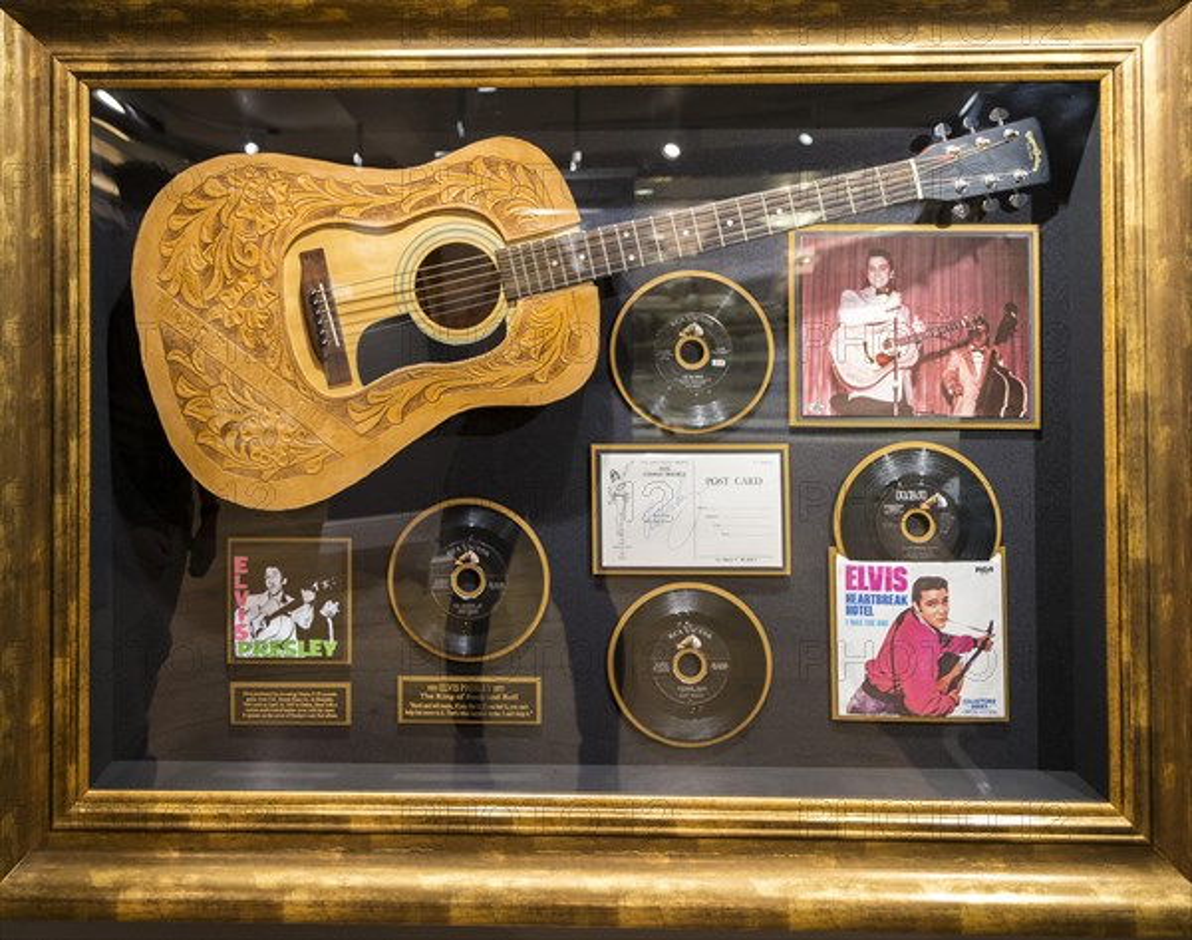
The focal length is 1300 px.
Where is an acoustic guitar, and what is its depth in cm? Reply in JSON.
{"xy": [428, 295], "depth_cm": 145.4}
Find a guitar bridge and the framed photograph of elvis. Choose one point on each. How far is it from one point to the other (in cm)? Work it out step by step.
Guitar bridge: pixel (322, 318), depth ~ 145.4 cm
Framed photograph of elvis: pixel (914, 326), depth ~ 143.8 cm
Difference in the image plane ~ 66.1 cm
Depth difference = 145.4 - 143.8 = 1.6 cm
Straight-line distance = sqrt(difference in the image plane**2 + depth difference**2) = sqrt(66.1**2 + 1.6**2) = 66.1 cm
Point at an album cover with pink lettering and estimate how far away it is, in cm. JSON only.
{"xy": [918, 640], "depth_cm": 143.5}
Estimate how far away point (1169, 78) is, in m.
1.41
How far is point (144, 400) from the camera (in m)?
1.47
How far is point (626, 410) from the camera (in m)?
1.45
